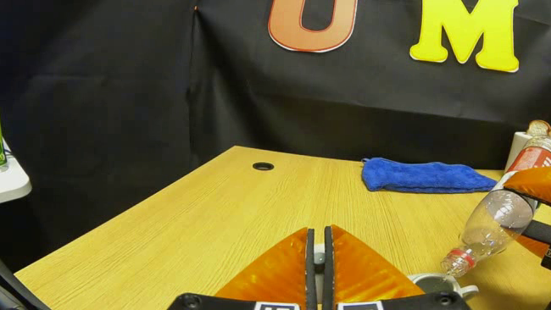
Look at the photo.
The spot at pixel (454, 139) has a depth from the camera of 64.0 centimeters.
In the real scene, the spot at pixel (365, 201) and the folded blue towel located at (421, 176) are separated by 17.8 centimeters, point to point.
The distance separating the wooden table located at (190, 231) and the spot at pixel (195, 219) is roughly 3.6 centimeters.
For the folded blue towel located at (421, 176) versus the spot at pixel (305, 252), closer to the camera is the spot at pixel (305, 252).
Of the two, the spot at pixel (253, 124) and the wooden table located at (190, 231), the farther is the spot at pixel (253, 124).
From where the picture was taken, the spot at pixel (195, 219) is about 39.6 centimeters away.
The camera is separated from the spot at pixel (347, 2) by 67.4 centimeters.
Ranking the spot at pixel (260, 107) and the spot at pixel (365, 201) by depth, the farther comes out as the spot at pixel (260, 107).
